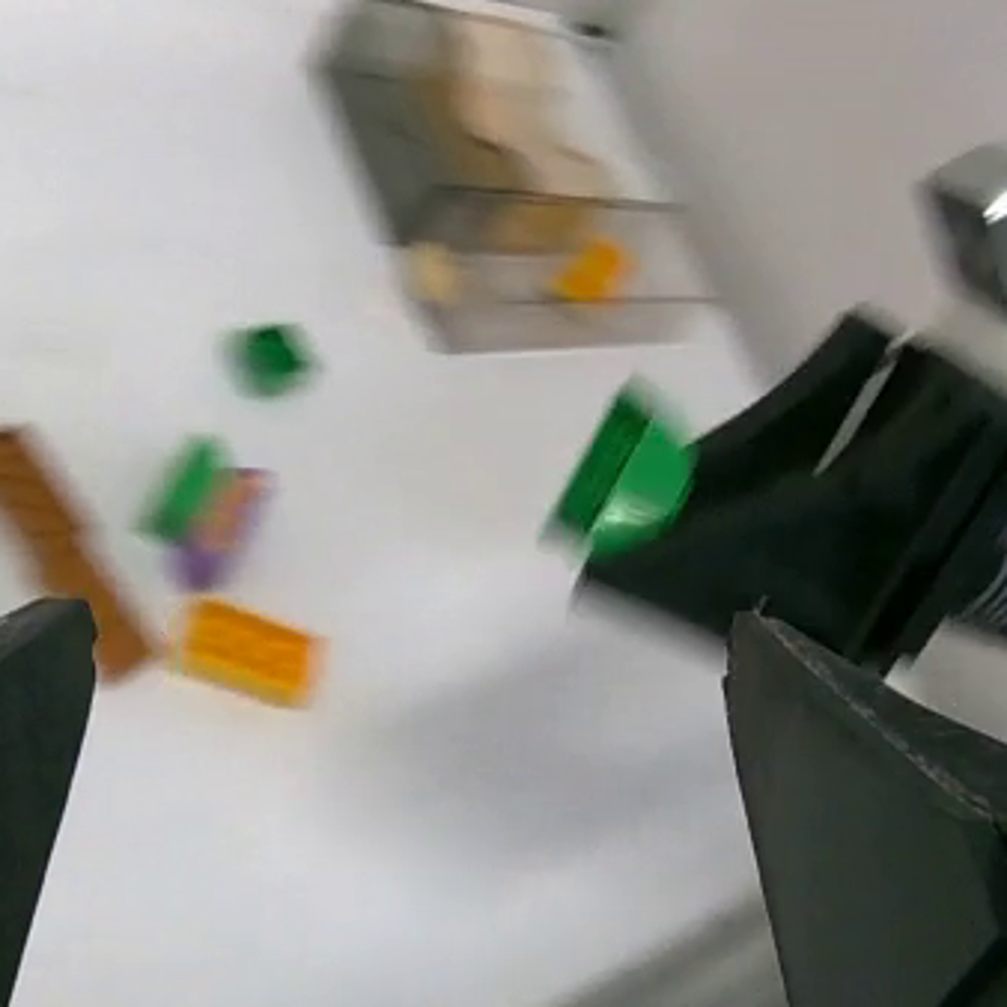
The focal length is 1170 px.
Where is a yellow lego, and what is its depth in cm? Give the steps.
Location: (260, 656)
Edge pixels: (183, 630), (313, 673)
Size in pixels = sqrt((313 - 183)^2 + (673 - 630)^2) = 137 px
Actual size ≈ 6.4 cm
Distance = focal length * actual size / size in pixels = 1170 * 6.4 / 137 = 54.7 cm
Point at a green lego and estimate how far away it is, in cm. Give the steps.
Location: (624, 493)
Edge pixels: (587, 453), (681, 506)
Size in pixels = sqrt((681 - 587)^2 + (506 - 453)^2) = 108 px
Actual size ≈ 3.3 cm
Distance = focal length * actual size / size in pixels = 1170 * 3.3 / 108 = 35.8 cm
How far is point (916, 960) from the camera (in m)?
0.088
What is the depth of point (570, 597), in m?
0.696
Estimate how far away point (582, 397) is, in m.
0.785
